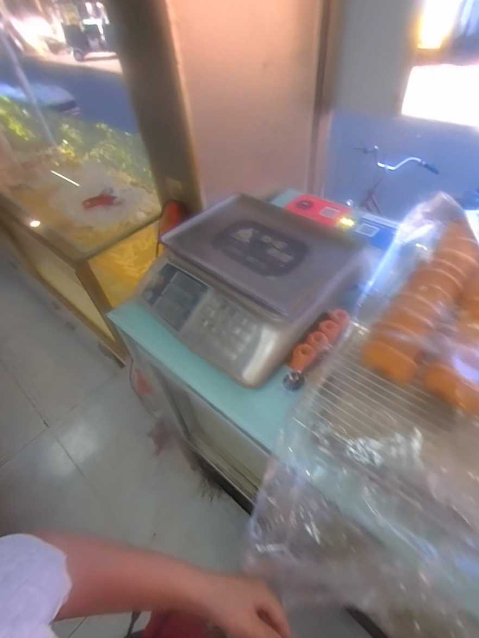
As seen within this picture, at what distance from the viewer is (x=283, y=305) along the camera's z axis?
1.616 feet

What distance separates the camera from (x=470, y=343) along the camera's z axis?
1.200 ft

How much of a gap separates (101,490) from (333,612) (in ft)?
3.034

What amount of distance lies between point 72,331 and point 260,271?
53.46 inches

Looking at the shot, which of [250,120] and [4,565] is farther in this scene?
[250,120]

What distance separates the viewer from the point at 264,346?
492 millimetres

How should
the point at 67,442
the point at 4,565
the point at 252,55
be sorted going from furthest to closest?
the point at 67,442 → the point at 252,55 → the point at 4,565

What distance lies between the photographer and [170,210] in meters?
0.772

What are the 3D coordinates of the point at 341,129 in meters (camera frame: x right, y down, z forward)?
(0.507, -0.944, 1.571)

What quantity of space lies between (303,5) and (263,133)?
234mm

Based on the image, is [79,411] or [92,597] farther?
[79,411]

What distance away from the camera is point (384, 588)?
33.8 cm

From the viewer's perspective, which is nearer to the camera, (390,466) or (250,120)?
(390,466)

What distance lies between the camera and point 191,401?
0.856 meters

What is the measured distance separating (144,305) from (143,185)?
2.647 feet

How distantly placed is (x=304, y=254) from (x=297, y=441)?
326 mm

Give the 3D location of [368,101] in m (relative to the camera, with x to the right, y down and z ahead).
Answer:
(0.615, -1.037, 1.506)

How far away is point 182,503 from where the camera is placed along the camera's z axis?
1205 millimetres

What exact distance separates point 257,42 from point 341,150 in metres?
1.182

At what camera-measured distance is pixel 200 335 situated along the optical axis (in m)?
0.532

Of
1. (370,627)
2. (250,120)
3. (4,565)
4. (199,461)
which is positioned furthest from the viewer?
(199,461)

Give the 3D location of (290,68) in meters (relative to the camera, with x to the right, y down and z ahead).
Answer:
(0.114, -0.559, 0.703)

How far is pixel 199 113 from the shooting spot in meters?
0.596
